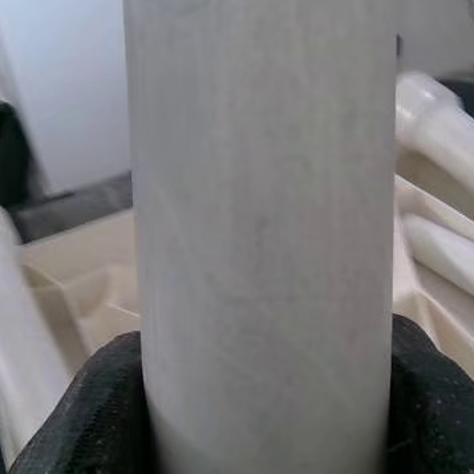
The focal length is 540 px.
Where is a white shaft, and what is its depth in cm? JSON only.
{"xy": [263, 69], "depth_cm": 5.9}
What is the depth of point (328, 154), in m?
0.060
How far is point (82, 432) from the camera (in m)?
0.064
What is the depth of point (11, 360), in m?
0.253
